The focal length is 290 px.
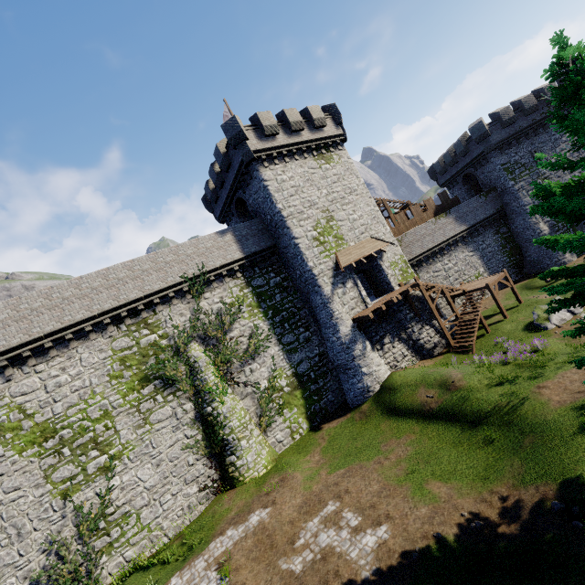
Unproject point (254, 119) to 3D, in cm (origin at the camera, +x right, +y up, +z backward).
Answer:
(-291, 1330, -2245)

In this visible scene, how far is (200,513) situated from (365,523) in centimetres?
1096

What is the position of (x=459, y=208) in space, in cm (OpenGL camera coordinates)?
(1769, 887, -3102)

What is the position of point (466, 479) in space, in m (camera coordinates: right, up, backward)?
(6.93, -7.44, -11.65)

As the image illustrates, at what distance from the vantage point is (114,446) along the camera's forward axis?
16656 mm

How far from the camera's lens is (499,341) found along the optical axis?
2072 cm

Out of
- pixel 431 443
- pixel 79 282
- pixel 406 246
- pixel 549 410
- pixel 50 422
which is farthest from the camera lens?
pixel 406 246

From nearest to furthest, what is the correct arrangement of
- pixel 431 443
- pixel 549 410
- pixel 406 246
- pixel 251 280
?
pixel 549 410, pixel 431 443, pixel 251 280, pixel 406 246

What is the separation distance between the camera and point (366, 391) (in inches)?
816

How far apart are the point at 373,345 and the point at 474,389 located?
8224 millimetres

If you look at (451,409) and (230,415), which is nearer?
(451,409)

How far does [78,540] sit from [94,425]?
5.47 metres

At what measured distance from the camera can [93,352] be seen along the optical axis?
57.0 ft

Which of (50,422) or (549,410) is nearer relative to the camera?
(549,410)

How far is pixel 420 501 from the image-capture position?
11.6 metres

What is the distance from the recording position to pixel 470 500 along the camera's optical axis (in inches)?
420

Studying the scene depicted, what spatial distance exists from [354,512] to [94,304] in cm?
1766

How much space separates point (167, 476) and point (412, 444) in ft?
46.4

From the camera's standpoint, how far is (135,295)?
61.1ft

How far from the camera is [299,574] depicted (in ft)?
35.9

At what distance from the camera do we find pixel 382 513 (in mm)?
11859

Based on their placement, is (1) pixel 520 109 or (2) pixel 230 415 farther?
(1) pixel 520 109

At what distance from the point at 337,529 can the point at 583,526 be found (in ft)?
26.8
